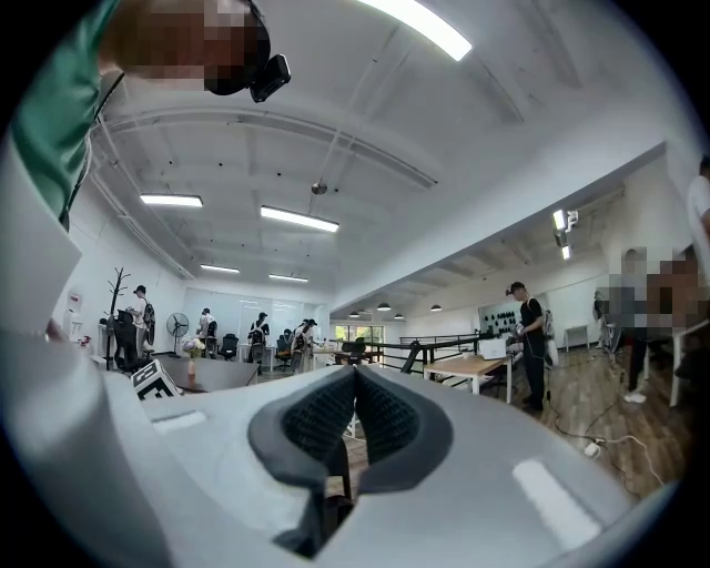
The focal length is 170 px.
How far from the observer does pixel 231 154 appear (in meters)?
1.935

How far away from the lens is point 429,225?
2461 mm

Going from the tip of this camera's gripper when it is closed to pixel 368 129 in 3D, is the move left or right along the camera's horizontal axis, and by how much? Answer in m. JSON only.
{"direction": "right", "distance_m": 0.181}

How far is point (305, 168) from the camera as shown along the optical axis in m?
2.427

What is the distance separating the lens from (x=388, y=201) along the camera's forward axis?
315.2 cm

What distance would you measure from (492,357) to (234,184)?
5212 mm

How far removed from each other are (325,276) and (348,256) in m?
1.524

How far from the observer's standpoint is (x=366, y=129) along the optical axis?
1.686 metres

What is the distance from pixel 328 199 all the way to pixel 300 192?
1.938ft

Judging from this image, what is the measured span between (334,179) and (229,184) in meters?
2.119

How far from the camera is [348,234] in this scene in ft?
14.331

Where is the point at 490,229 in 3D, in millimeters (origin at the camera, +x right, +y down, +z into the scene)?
(1559, -626, 1550)

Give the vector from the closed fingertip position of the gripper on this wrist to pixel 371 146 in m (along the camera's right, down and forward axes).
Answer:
(0.215, -1.865, 1.730)

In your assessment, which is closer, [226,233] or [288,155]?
[288,155]

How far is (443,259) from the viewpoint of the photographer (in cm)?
219.8

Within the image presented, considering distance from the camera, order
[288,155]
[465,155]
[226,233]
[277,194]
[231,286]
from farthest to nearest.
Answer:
[231,286] → [226,233] → [277,194] → [288,155] → [465,155]

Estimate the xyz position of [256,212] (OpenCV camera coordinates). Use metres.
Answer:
(-2.317, -1.671, 3.400)

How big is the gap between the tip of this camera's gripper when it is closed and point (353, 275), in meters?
4.889

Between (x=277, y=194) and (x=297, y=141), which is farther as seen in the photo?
(x=277, y=194)

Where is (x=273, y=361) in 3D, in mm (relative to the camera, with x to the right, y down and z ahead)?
(-2632, 2502, 4743)

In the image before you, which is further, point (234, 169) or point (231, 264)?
point (231, 264)

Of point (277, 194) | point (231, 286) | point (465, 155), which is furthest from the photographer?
point (231, 286)

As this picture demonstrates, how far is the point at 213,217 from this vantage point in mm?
3349

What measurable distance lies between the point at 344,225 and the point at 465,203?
109.23 inches

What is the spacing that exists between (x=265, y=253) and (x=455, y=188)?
5.662 metres

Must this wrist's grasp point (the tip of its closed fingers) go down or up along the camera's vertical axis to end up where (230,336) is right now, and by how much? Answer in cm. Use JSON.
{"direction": "down", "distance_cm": 176.0}

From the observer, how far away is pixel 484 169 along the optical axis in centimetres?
157.0
